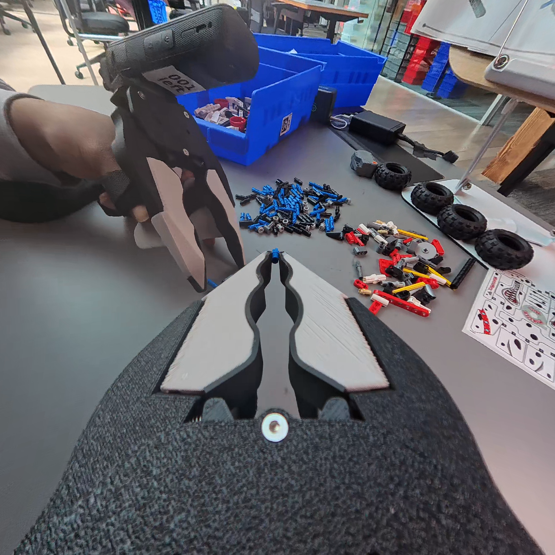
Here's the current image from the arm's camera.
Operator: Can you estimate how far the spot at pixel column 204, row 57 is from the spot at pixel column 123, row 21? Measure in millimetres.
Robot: 3526
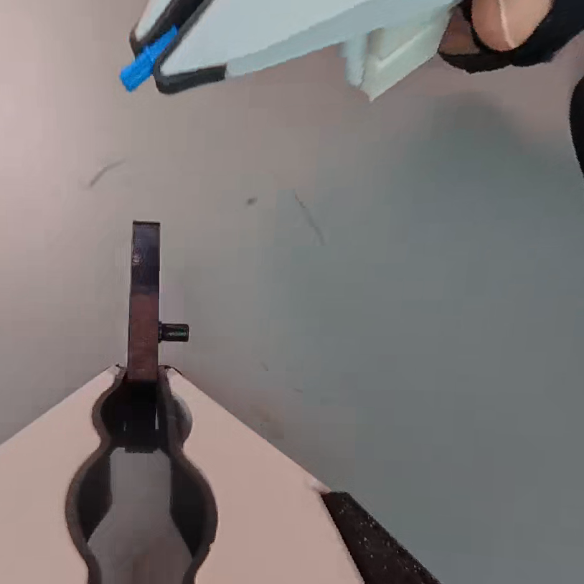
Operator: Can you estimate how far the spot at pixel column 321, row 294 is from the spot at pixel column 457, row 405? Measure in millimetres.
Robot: 59
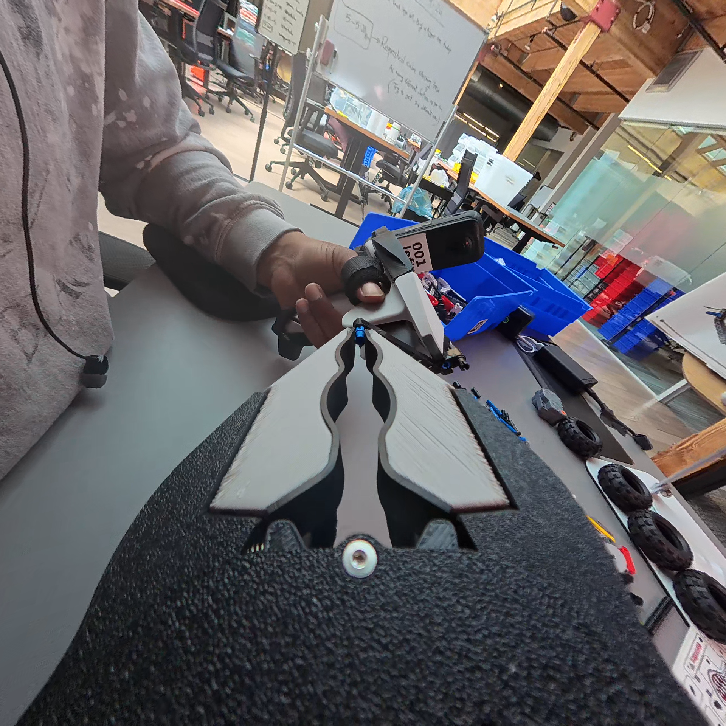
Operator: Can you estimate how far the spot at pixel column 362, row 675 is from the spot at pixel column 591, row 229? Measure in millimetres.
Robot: 6451
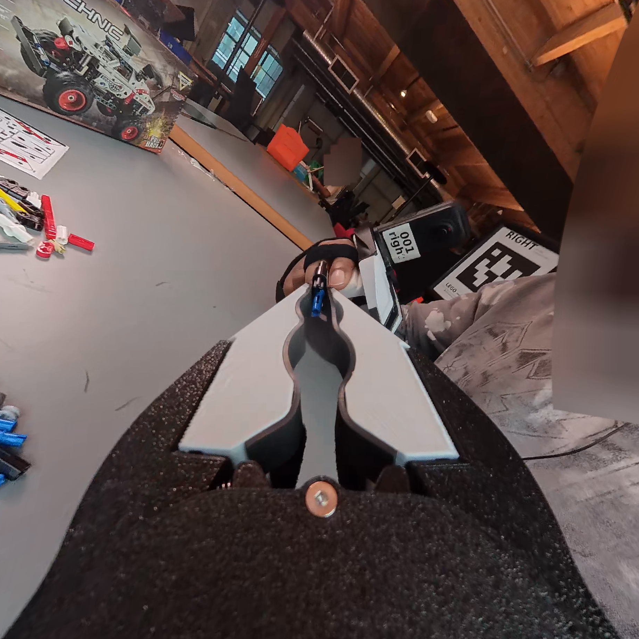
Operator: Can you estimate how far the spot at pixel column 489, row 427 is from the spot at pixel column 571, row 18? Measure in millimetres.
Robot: 4581
